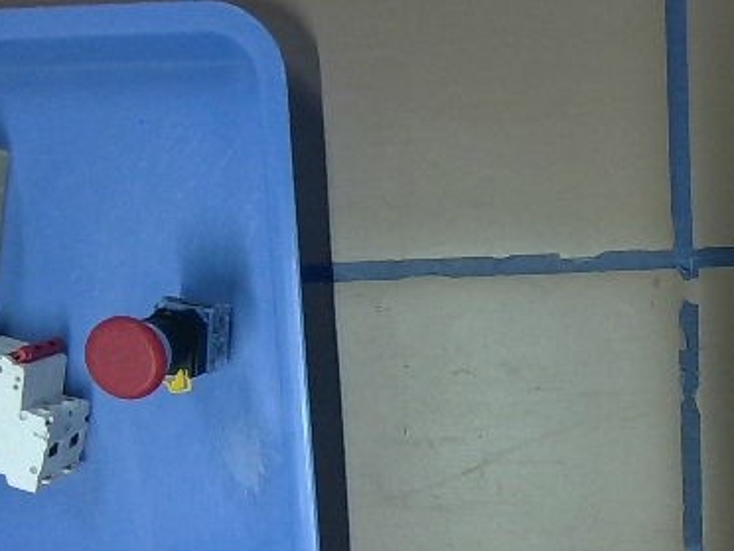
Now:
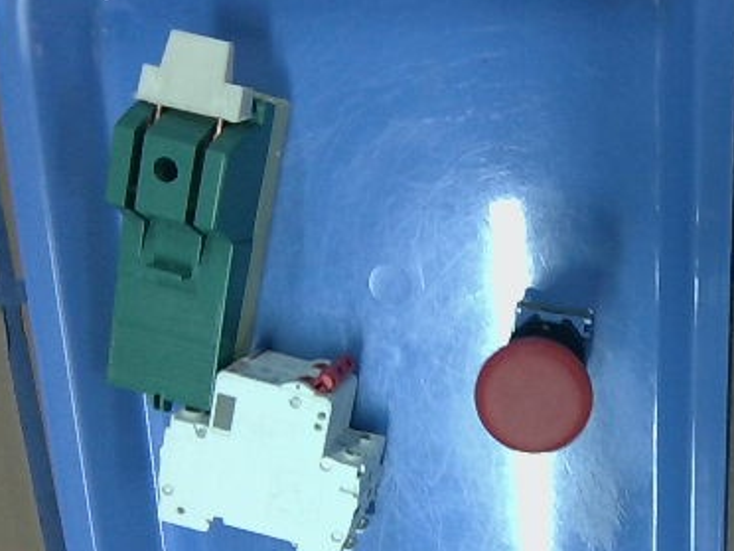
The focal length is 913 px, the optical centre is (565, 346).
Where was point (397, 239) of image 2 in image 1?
[89, 252]
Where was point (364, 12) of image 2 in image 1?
[56, 89]
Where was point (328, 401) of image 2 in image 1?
[22, 369]
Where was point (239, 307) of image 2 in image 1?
out of view
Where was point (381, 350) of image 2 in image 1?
[83, 335]
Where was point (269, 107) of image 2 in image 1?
out of view
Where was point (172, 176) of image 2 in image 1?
out of view
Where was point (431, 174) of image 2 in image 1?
[109, 204]
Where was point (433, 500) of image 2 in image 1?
[127, 450]
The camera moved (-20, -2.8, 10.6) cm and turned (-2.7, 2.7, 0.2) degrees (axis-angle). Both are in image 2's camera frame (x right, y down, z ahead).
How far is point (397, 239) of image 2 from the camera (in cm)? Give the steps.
Match in image 1: (89, 252)
Lens distortion: small
With the camera's turn undone = (89, 252) rotated by (2.7, -2.7, -0.2) degrees = (29, 207)
Disparity in x = 29 - 397 = -368 px
Pixels from centre = 29 - 565 = -536 px
Depth = (focal length * move right - pixels from centre * move ahead) / disparity = (913 * (-20) - (-536) * 10.6) / (-368) = (-18260 - (-5681.6)) / (-368) = -12578.4 / (-368) = 34.2 cm
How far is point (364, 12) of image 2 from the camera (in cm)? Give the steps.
Match in image 1: (56, 89)
Lens distortion: small
With the camera's turn undone = (56, 89) rotated by (2.7, -2.7, -0.2) degrees = (-11, 36)
Disparity in x = -11 - 364 = -375 px
Pixels from centre = -11 - 565 = -576 px
Depth = (focal length * move right - pixels from centre * move ahead) / disparity = (913 * (-20) - (-576) * 10.6) / (-375) = (-18260 - (-6105.6)) / (-375) = -12154.4 / (-375) = 32.4 cm
